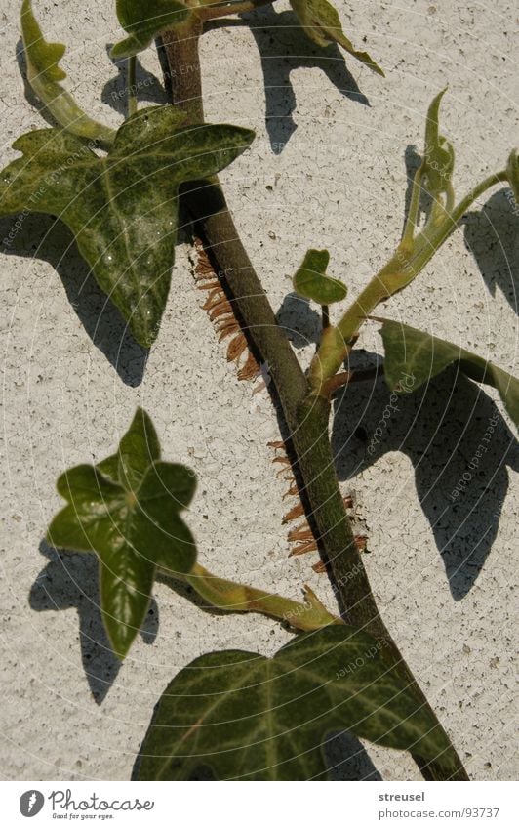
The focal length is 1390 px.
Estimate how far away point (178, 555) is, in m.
0.215
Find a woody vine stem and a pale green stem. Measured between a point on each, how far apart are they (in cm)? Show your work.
Woody vine stem: pixel (291, 390), depth ≈ 23.9 cm
Pale green stem: pixel (391, 279), depth ≈ 24.8 cm
Difference in the image plane ≈ 2.7 cm
Depth difference = 24.8 − 23.9 = 0.9 cm
Total distance = √(difference in the image plane² + depth difference²) = √(2.7² + 0.9²) = 2.8 cm
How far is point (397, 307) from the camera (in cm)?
25.6
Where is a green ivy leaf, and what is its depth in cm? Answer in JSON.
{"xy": [282, 711], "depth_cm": 21.8}
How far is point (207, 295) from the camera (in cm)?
24.6
